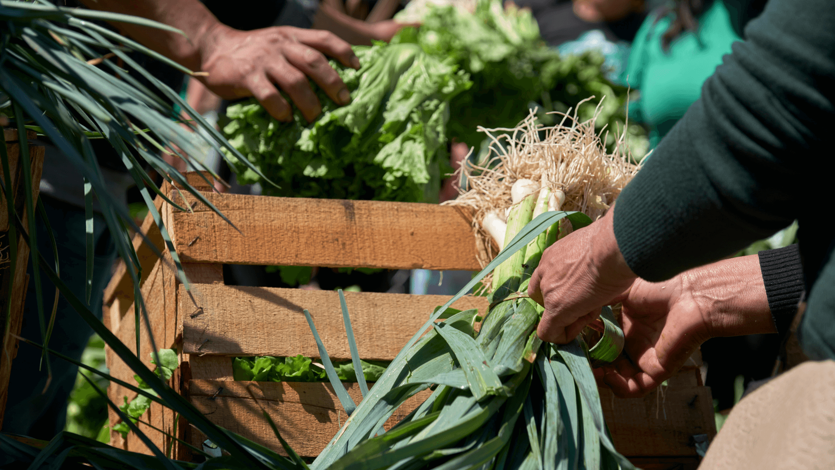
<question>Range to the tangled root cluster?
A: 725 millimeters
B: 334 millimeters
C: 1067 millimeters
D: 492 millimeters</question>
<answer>A</answer>
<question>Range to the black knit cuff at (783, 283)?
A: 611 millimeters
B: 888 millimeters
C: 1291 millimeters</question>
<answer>A</answer>
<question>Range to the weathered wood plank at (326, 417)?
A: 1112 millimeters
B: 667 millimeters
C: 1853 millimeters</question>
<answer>B</answer>
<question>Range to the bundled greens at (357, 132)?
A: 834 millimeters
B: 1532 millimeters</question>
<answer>A</answer>
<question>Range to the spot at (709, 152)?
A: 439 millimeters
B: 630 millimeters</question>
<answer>A</answer>
